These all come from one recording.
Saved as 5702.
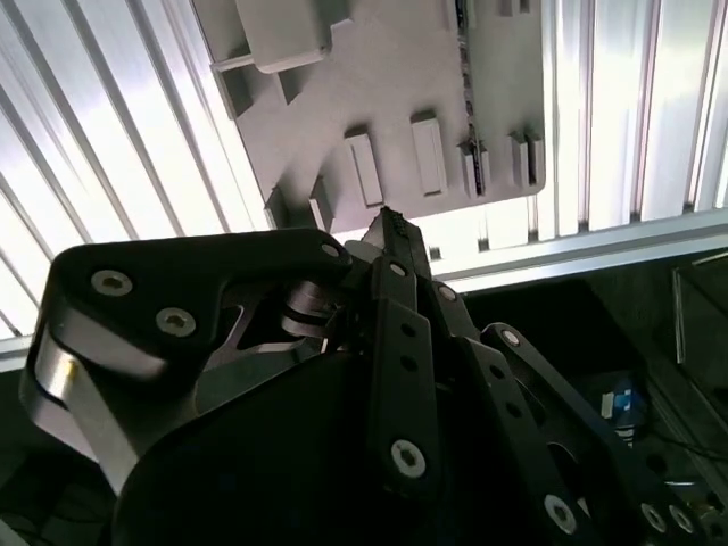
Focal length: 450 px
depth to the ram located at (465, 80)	289 mm.
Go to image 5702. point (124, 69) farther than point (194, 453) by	243 mm.
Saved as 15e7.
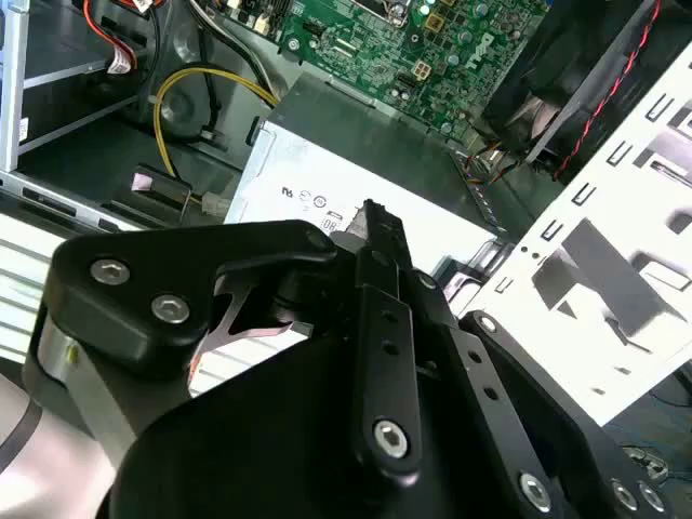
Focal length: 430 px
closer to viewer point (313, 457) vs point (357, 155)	Point (313, 457).
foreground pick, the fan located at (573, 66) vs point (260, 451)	Point (260, 451).
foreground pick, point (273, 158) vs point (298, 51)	Point (273, 158).
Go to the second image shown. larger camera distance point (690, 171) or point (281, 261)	Point (690, 171).
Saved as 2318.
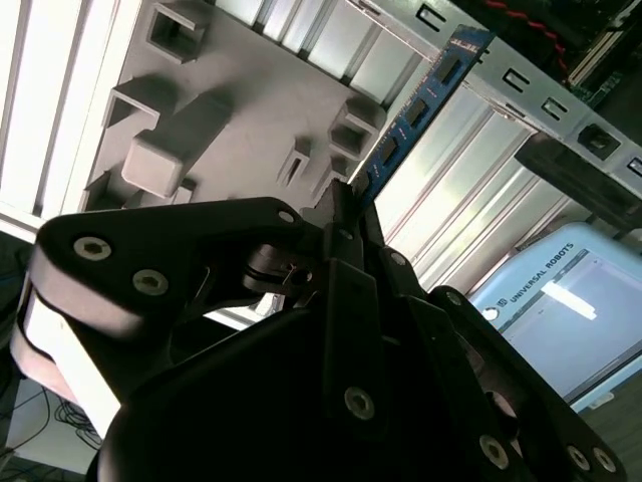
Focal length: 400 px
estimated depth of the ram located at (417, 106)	139 mm.
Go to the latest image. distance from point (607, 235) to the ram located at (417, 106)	327 mm.
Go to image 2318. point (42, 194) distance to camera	380 mm.
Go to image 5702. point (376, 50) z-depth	288 mm.
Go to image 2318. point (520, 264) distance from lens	374 mm.
